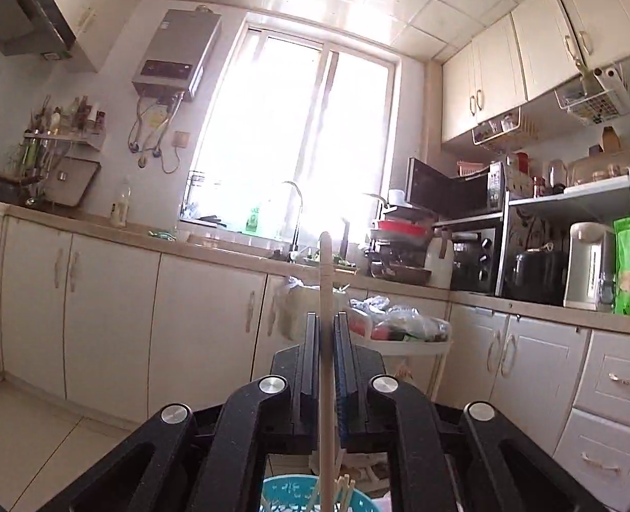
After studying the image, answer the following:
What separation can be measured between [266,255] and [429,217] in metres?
0.859

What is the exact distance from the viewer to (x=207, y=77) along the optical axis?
59.30 inches

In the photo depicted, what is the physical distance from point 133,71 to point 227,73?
0.589 m

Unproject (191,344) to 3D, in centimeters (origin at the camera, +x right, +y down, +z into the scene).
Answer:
(-42.3, 30.7, 99.6)

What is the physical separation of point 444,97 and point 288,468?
2215 millimetres

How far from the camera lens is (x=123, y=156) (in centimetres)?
139.0

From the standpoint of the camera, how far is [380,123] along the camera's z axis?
1.878 meters

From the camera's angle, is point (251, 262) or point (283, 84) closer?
point (251, 262)

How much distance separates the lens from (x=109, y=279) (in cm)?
92.2

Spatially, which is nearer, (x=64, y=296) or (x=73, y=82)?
(x=64, y=296)

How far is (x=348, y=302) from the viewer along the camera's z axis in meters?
0.967

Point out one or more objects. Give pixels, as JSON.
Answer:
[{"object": "bright window", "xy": [293, 136]}]

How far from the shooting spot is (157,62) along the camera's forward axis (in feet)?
4.162

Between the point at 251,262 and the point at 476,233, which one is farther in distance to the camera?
the point at 476,233

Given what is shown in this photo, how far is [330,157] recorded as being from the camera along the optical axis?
5.897 feet

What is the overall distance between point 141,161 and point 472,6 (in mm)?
2013

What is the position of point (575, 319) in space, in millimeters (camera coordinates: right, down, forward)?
(712, 183, 634)

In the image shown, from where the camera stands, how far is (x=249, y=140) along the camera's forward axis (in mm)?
1679
